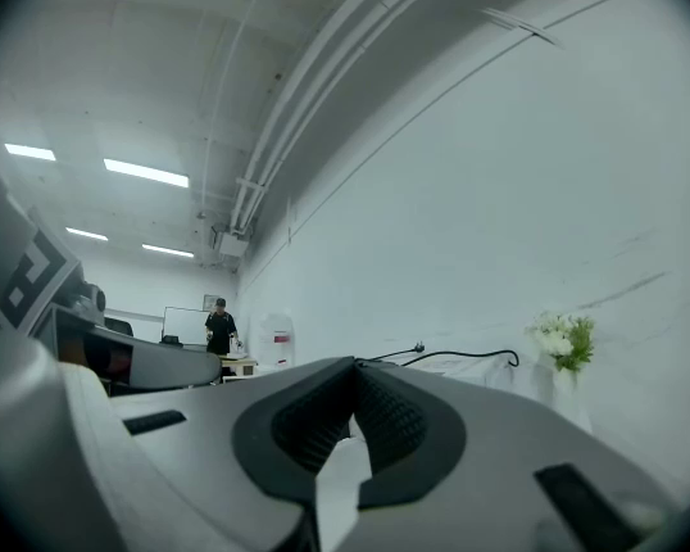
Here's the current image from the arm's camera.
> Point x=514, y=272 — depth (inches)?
20.0
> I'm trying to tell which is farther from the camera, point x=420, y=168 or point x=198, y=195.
point x=198, y=195
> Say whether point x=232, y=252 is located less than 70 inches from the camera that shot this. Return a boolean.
false
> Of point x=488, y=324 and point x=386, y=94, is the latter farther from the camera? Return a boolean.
true
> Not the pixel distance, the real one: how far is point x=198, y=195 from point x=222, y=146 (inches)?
54.3
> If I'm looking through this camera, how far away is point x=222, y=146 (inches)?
97.1
